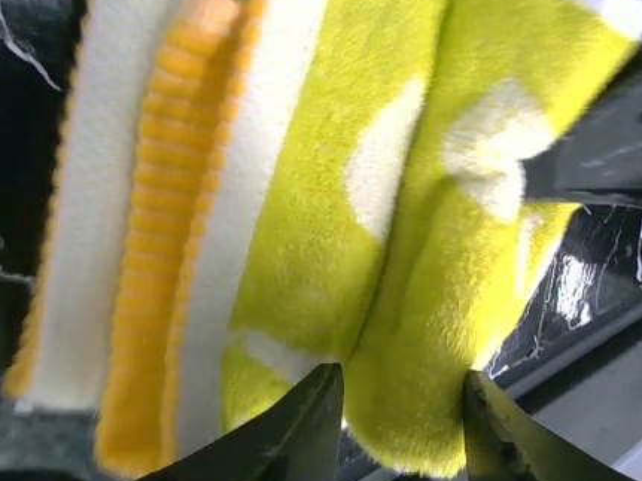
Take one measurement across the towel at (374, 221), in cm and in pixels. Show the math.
Actual span ≈ 10.5 cm
Edge pixels: (132, 110), (530, 292)
Span in pixels = √((530 − 132)² + (292 − 110)²) = 438 px
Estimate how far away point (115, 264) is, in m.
0.117
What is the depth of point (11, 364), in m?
0.120
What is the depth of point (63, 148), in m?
0.105
